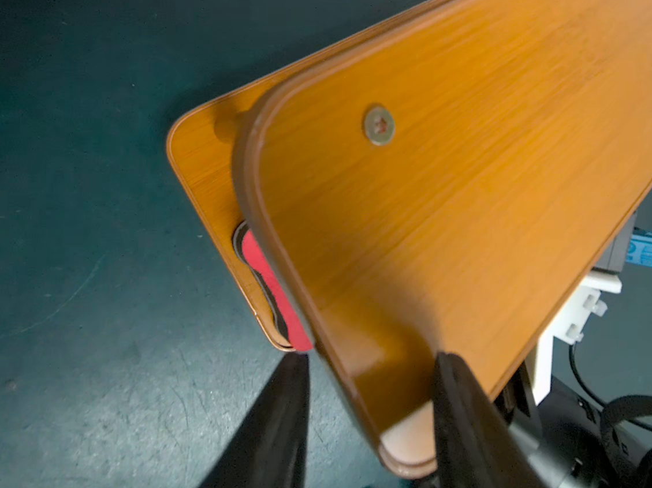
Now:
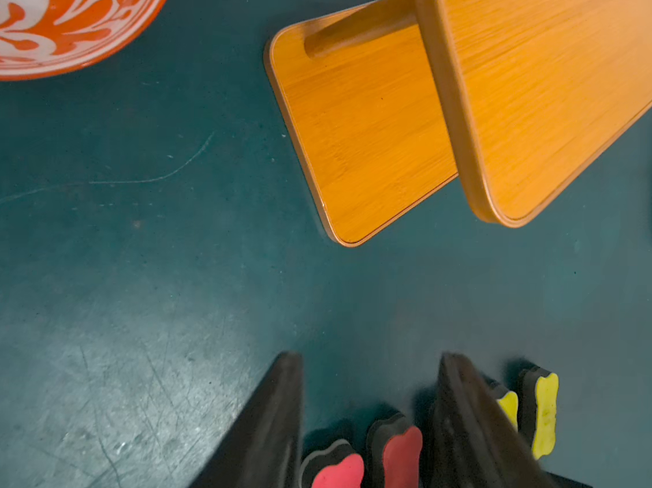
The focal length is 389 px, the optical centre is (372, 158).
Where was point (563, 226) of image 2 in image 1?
hidden
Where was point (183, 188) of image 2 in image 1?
[70, 328]
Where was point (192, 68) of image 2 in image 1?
[64, 184]
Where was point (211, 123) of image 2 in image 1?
[100, 243]
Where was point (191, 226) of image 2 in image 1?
[86, 370]
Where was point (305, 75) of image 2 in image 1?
[219, 162]
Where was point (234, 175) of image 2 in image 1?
[137, 296]
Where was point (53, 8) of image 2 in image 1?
out of view
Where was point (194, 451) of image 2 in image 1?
out of view
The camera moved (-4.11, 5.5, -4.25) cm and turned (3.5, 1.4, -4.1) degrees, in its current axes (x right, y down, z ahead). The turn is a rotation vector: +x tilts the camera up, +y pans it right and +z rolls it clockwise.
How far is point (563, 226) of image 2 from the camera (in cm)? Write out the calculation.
Same point in image 1: hidden, so can't triangulate
Depth ~ 40.9 cm
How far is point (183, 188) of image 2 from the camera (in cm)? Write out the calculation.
Same point in image 1: (70, 328)
Lens distortion: small, but non-square pixels can throw off triangulation
Depth ~ 20.3 cm
